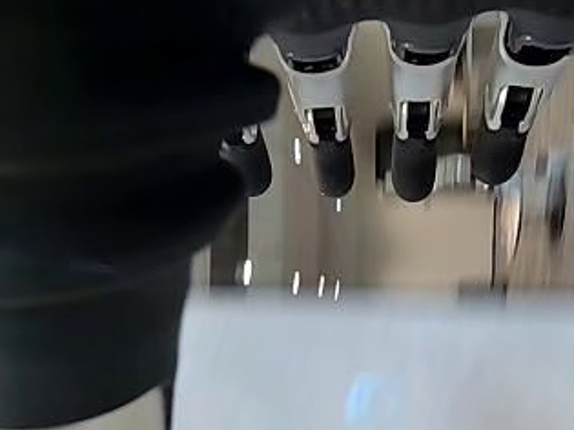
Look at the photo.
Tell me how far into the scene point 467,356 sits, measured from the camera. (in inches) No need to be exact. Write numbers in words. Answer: Twenty-two inches
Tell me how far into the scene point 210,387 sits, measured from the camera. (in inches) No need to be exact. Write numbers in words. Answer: Twenty-five inches
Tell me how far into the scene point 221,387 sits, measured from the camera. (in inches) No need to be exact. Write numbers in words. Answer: Twenty-five inches
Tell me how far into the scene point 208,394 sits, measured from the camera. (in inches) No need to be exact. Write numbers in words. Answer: Twenty-five inches
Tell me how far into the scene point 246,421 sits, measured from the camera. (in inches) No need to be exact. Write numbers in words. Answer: Twenty-four inches
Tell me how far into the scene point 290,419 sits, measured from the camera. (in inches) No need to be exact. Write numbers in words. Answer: Twenty-three inches
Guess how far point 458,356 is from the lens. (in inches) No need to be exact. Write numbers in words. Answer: Twenty-two inches
